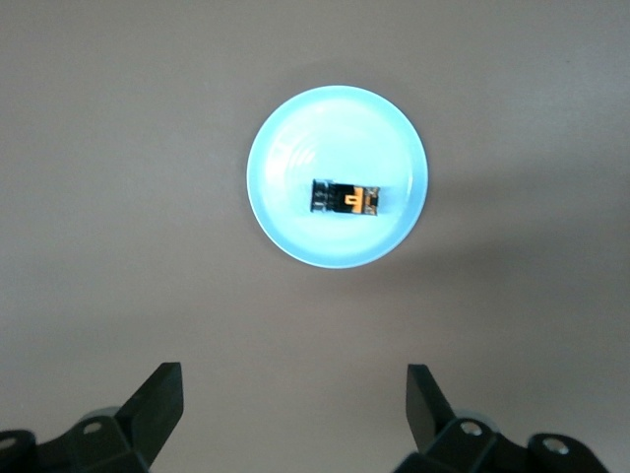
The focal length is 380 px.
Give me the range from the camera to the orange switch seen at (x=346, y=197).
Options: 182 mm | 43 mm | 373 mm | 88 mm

373 mm

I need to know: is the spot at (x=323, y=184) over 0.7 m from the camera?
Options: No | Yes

No

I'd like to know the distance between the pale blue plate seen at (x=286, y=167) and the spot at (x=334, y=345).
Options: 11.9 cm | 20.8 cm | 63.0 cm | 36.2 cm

20.8 cm

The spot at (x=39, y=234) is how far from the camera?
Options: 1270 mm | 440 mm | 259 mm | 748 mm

440 mm

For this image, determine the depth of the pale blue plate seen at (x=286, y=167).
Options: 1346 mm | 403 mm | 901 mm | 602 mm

403 mm

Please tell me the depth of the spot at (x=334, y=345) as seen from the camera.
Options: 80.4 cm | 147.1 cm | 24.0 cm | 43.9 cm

43.9 cm

